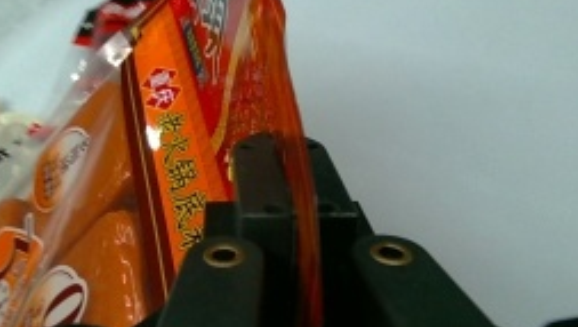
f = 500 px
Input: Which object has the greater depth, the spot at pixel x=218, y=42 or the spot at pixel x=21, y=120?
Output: spot at pixel x=21, y=120
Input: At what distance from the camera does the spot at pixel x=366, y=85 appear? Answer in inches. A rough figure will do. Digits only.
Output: 11
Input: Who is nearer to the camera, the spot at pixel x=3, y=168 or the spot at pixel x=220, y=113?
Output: spot at pixel x=220, y=113
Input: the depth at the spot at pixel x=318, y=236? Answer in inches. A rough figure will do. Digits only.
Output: 3
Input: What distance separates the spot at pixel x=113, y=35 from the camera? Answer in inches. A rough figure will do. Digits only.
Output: 13
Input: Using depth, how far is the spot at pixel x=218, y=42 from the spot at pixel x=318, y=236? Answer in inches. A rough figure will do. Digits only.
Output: 4
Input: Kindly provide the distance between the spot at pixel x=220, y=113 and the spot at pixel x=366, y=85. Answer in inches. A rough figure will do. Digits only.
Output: 6
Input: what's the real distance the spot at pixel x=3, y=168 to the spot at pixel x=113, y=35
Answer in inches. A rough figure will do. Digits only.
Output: 4
